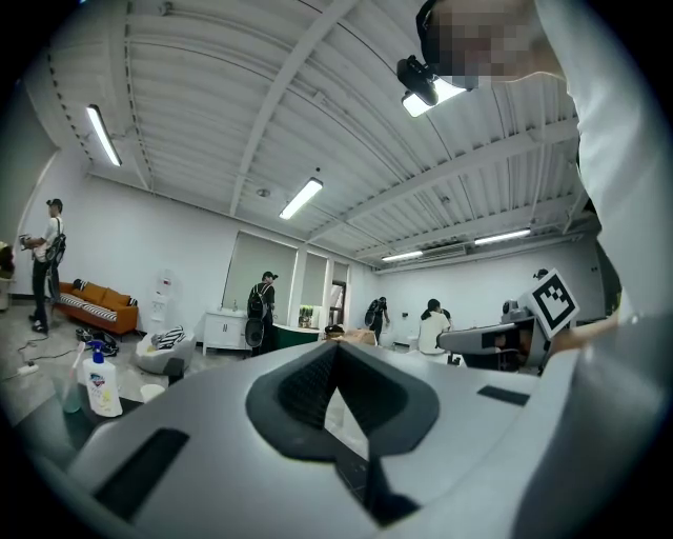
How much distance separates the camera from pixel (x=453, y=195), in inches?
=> 80.5
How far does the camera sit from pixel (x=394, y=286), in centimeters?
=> 506.0
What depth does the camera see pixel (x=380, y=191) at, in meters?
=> 2.267
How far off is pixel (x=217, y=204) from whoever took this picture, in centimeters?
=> 259.8
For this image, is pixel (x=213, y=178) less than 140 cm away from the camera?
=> no
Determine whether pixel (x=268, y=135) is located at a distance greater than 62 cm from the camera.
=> yes
